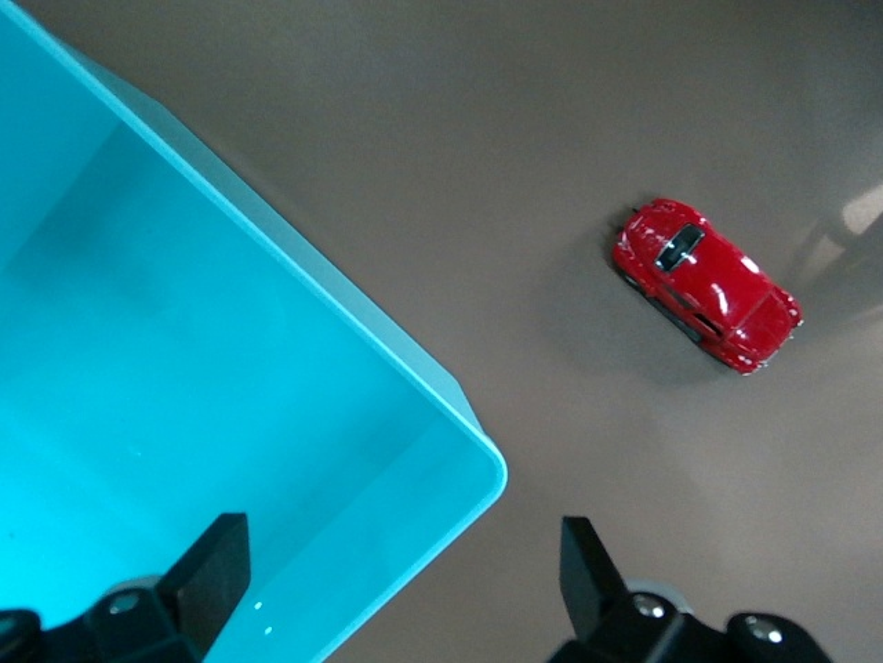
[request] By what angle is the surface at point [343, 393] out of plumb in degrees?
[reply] 90
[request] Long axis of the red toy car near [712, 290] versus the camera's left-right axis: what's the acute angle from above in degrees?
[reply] 39
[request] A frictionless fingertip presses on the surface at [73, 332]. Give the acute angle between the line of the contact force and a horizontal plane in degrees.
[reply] 90
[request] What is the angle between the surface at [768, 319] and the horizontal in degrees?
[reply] 9
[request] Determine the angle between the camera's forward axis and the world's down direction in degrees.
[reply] 12
